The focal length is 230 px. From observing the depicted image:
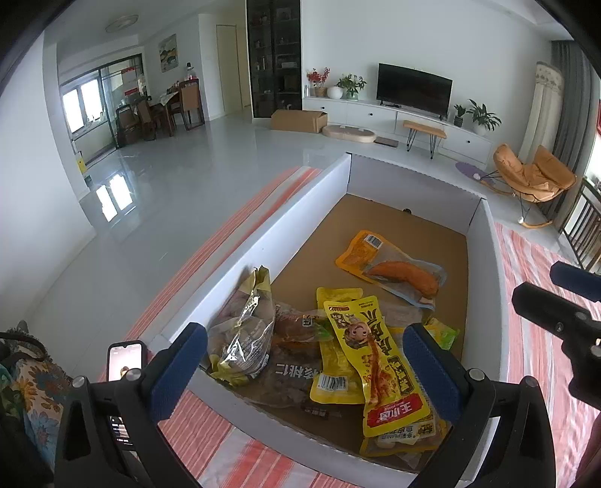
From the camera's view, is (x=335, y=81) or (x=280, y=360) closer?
(x=280, y=360)

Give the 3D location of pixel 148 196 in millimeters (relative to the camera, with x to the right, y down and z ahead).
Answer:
(-1385, -553, 1681)

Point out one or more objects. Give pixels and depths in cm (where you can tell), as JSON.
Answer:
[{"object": "orange-edged pouch", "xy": [391, 265], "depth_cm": 33.8}, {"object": "clear dark pack", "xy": [289, 379]}, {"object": "yellow pack", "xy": [332, 383], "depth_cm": 20.1}, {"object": "long yellow snack pouch", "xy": [370, 360], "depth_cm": 21.2}]

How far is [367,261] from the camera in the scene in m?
0.354

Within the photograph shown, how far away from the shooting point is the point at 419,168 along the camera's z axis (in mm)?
1806

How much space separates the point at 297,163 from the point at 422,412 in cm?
196.9

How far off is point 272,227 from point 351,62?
9.535ft

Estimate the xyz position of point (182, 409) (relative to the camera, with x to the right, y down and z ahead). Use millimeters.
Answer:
(-140, 175, 198)

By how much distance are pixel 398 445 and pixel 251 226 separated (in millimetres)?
392

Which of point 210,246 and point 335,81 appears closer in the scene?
point 210,246

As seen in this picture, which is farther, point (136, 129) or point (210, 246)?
point (136, 129)

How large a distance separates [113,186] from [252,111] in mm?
2157

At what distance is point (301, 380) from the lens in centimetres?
22.1

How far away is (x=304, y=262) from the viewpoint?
1.181ft

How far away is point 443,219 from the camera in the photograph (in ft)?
1.395

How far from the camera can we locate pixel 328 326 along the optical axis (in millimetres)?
242

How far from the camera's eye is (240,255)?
0.237m

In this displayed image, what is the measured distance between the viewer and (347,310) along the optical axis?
266 millimetres
